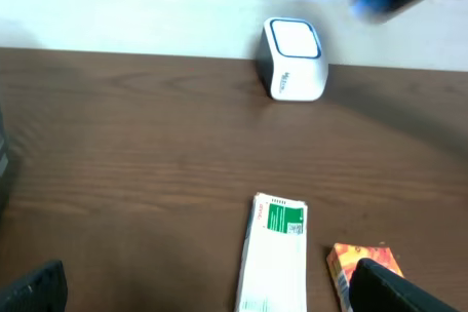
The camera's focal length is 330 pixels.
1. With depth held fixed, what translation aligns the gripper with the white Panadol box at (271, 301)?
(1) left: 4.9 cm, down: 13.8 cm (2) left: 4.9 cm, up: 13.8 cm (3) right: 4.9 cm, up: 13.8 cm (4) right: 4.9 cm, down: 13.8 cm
4
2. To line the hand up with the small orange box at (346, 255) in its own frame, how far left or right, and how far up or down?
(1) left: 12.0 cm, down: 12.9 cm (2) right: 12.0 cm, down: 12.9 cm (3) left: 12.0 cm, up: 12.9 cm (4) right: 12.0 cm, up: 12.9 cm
2
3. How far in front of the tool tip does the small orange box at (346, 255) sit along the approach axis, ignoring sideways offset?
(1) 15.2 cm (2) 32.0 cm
1
